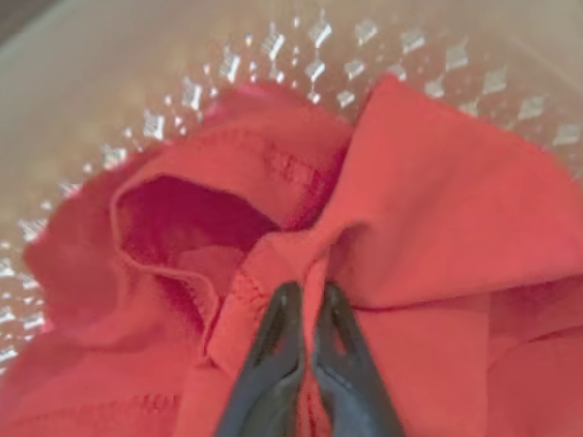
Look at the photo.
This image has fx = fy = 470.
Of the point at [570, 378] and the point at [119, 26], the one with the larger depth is the point at [119, 26].
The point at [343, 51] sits 257 mm from the camera.
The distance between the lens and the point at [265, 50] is 255 mm.
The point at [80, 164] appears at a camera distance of 237 mm.
